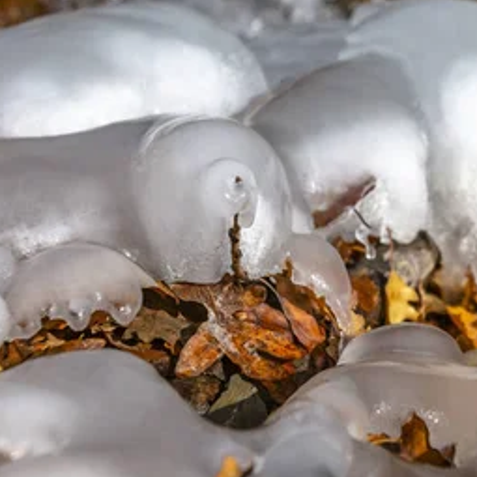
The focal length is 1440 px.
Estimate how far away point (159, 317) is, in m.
0.65
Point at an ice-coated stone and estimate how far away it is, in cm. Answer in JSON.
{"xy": [464, 109], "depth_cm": 78.4}
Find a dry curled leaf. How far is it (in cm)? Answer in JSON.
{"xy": [416, 444], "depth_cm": 57.4}
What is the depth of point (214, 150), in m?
0.64
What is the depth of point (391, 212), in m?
0.76
